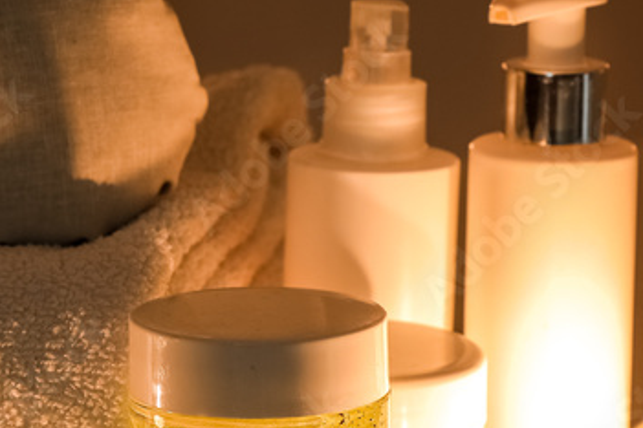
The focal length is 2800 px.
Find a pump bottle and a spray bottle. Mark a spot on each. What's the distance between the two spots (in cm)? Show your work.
Pump bottle: at (552, 280), depth: about 72.9 cm
Spray bottle: at (376, 183), depth: about 72.2 cm
Offset in the image plane: about 5.3 cm
Depth offset = 72.9 - 72.2 = 0.7 cm
Straight-line distance = sqrt(offset in the image plane^2 + depth offset^2) = sqrt(5.3^2 + 0.7^2) = 5.3 cm
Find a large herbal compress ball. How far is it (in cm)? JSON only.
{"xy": [33, 88], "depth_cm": 72.9}
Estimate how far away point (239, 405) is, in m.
0.643
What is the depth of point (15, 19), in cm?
73.1
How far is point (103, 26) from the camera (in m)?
0.734
